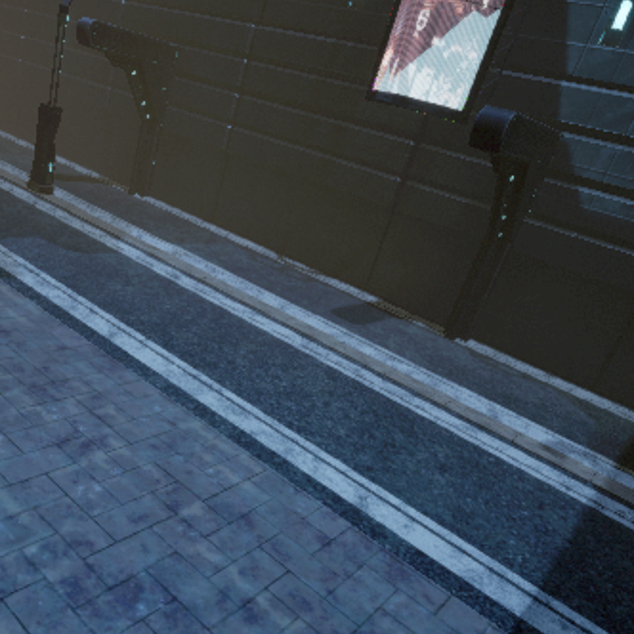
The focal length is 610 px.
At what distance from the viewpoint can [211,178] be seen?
66.6 ft

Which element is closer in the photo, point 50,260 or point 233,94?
point 50,260

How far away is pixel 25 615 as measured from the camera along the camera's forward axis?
443 cm

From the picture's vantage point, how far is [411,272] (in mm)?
17088

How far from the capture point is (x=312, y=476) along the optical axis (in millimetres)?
7872

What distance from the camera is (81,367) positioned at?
8.53 m

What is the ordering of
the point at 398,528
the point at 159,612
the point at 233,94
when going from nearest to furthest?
1. the point at 159,612
2. the point at 398,528
3. the point at 233,94

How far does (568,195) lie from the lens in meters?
14.9

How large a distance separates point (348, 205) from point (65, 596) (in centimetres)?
1446

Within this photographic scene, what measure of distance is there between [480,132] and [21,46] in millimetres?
21226

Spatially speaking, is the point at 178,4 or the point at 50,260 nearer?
the point at 50,260

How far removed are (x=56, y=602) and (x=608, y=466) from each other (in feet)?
31.6

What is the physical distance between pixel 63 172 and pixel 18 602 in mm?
19710

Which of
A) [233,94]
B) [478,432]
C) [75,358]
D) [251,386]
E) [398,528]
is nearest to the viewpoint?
[398,528]

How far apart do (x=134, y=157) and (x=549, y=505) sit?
17.0 m

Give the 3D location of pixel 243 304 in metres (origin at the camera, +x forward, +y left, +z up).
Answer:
(13.61, 1.71, 0.25)

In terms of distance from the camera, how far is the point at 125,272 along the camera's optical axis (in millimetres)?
13157

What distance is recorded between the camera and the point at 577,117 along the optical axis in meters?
14.7

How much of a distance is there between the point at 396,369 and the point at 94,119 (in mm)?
16895

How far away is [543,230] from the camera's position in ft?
49.9

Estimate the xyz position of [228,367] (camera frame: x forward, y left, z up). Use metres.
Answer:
(10.17, 1.54, -0.87)

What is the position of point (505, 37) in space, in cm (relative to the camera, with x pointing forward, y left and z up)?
(1547, -403, 623)

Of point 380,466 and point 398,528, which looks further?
point 380,466
